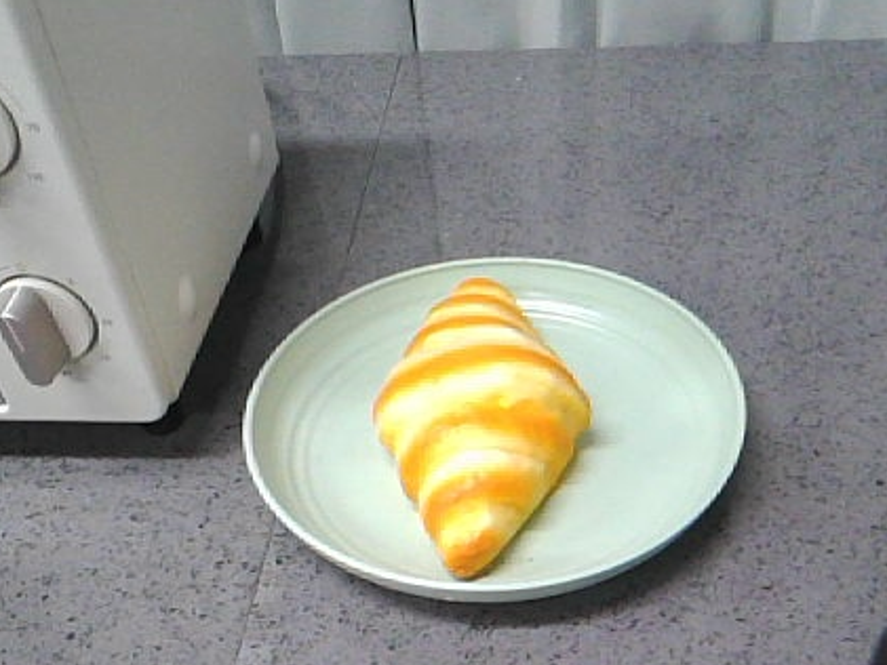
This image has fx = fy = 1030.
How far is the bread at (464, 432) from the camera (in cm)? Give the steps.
Physical size ~ 7.6 cm
Edges: (400, 481), (559, 360)
Apparent size = sqrt((559 - 400)**2 + (481 - 360)**2) = 200 px
Distance from the camera = focal length * physical size / apparent size = 1030 * 7.6 / 200 = 39.1 cm
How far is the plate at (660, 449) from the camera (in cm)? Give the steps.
Physical size ~ 19.2 cm
Edges: (243, 429), (744, 429)
Apparent size = 744 - 243 = 501 px
Distance from the camera = focal length * physical size / apparent size = 1030 * 19.2 / 501 = 39.5 cm
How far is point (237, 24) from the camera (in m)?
0.478
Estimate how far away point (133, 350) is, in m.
0.386
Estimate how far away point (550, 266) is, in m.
0.476
